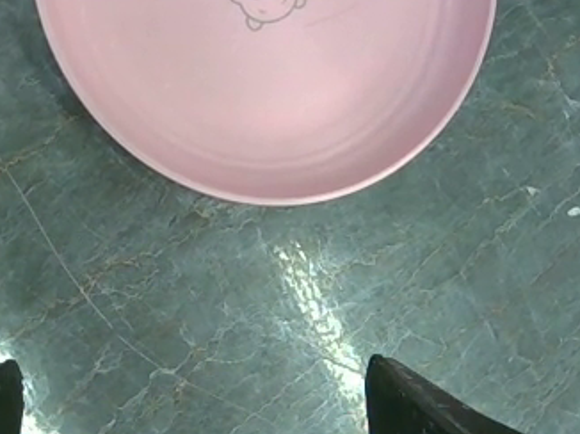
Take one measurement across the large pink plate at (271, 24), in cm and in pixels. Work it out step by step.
Real span ~ 19.0 cm
Edges: (47, 32), (490, 32)
Span in pixels = 490 - 47 = 443 px
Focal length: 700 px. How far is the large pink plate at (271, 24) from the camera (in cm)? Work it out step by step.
Depth = focal length * real span / span in pixels = 700 * 19.0 / 443 = 30.0 cm
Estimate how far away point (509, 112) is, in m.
0.340
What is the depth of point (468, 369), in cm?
34.8
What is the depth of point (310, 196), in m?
0.295
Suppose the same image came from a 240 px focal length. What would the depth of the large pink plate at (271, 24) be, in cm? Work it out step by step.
Depth = focal length * real span / span in pixels = 240 * 19.0 / 443 = 10.3 cm
